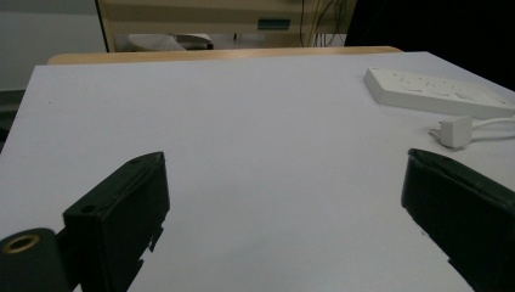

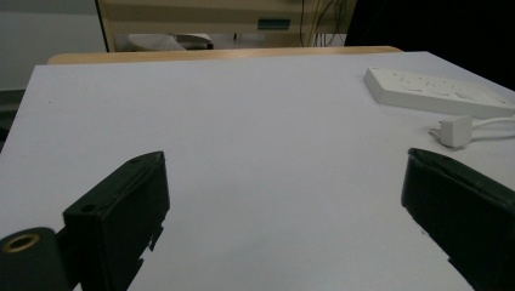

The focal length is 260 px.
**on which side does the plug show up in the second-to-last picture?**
Right.

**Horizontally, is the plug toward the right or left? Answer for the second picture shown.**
Right.

